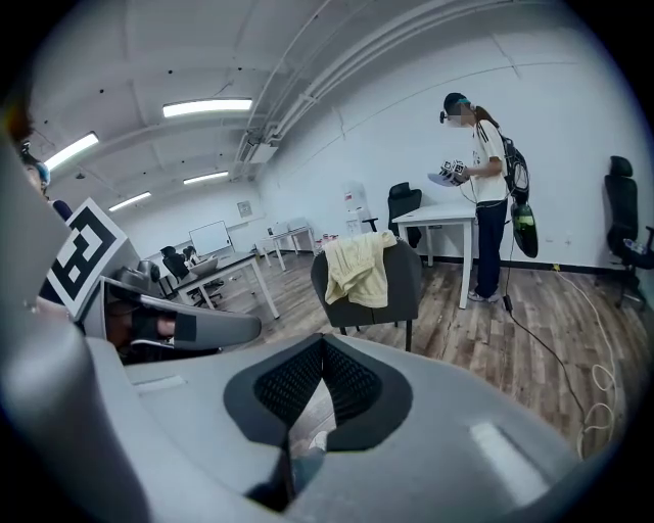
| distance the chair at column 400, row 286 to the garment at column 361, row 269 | 0.19 metres |
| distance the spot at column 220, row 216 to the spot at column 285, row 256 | 2.68 metres |
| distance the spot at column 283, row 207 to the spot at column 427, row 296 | 4.02 metres |
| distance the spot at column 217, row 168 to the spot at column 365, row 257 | 5.13 metres |
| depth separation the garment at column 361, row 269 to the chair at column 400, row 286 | 0.09 metres |
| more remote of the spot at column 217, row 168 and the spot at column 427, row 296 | The spot at column 217, row 168 |
